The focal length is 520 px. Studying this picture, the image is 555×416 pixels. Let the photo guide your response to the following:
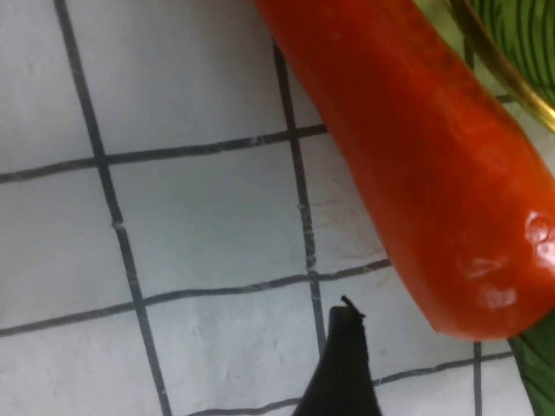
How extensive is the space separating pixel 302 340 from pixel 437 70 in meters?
0.089

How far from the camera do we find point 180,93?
131mm

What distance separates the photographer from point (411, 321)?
0.160 m

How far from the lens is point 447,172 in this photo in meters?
0.107

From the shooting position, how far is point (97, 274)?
5.58 inches

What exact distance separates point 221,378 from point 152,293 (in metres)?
0.035

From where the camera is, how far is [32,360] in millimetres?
147

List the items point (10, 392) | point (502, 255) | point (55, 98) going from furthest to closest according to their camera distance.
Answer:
1. point (10, 392)
2. point (55, 98)
3. point (502, 255)

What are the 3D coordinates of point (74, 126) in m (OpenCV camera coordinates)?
(-0.049, -0.020, 0.130)

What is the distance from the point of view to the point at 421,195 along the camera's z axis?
110 mm

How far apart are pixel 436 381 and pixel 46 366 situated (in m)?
0.119

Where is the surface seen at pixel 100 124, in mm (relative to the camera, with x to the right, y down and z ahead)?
(-44, -21, 130)

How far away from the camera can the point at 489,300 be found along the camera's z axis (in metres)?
0.111

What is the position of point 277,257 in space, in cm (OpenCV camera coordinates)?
(0.0, 1.4, 14.7)

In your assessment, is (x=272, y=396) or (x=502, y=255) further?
(x=272, y=396)

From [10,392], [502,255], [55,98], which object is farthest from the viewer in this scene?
[10,392]

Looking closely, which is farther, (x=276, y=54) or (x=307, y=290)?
(x=307, y=290)

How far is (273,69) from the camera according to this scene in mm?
132

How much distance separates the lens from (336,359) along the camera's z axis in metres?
0.088

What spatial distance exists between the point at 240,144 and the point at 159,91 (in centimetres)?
2.4

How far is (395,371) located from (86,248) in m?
0.100

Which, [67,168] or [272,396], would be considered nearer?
[67,168]

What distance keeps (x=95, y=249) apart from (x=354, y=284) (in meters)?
0.073
